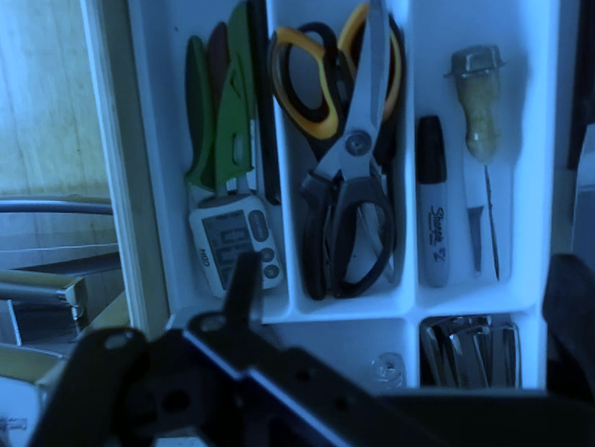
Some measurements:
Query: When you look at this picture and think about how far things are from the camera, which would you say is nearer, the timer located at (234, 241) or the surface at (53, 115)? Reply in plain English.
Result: The timer located at (234, 241), it seems.
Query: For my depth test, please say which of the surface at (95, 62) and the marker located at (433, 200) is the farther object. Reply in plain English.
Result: the marker located at (433, 200)
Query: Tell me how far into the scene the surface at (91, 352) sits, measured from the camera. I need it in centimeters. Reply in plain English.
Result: The surface at (91, 352) sits about 10.4 centimeters away.
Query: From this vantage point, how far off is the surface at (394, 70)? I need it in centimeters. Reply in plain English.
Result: I'd estimate 35.2 centimeters.
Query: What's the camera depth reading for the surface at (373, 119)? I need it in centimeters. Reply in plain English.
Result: It's about 35.3 centimeters away.
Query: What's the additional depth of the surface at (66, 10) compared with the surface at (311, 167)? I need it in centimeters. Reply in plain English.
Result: About 74.8 centimeters.
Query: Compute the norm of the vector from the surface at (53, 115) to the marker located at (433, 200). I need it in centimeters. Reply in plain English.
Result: That's roughly 107.0 centimeters.
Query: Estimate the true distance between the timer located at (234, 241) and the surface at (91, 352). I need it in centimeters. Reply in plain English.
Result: Around 32.5 centimeters.
